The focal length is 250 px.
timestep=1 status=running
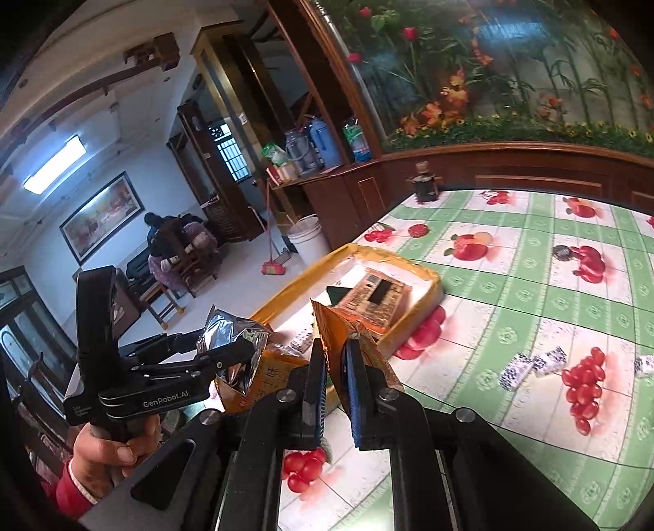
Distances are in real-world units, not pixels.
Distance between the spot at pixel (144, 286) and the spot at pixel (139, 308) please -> 0.42m
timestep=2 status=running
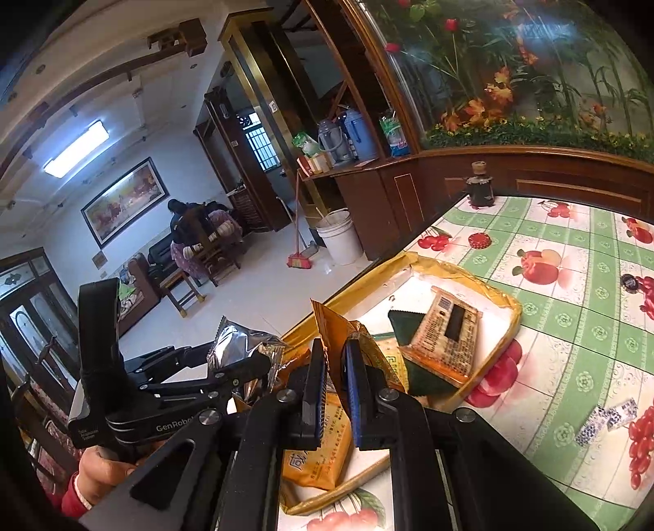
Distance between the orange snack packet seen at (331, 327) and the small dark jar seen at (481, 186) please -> 0.50m
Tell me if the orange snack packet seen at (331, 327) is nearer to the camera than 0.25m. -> yes
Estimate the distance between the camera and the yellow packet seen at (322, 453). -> 0.18m
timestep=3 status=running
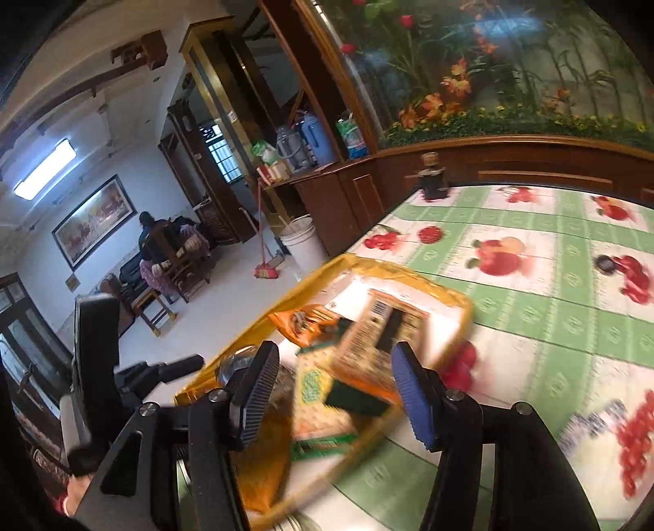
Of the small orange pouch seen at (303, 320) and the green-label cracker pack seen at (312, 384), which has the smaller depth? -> the green-label cracker pack
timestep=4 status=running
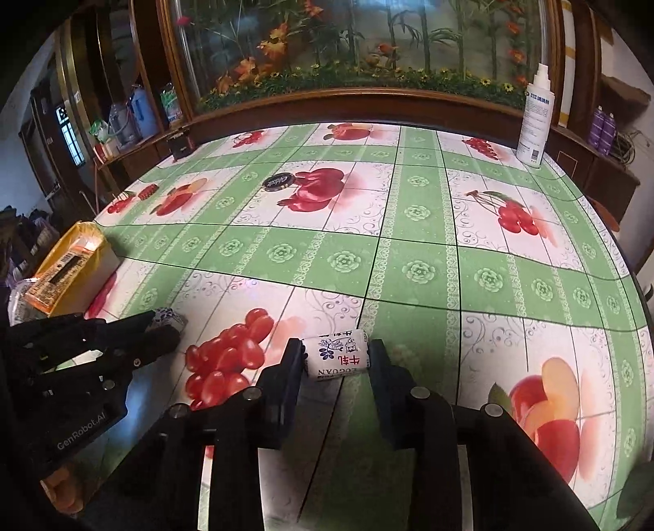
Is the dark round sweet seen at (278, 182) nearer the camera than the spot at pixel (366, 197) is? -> no
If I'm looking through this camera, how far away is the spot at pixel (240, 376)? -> 0.13m
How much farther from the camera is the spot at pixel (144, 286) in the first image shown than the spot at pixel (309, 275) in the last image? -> 3.21m
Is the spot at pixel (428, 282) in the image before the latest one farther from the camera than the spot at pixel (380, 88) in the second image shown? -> no
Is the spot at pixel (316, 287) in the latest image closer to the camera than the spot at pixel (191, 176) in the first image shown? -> yes
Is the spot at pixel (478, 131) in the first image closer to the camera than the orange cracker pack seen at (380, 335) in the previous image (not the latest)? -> no
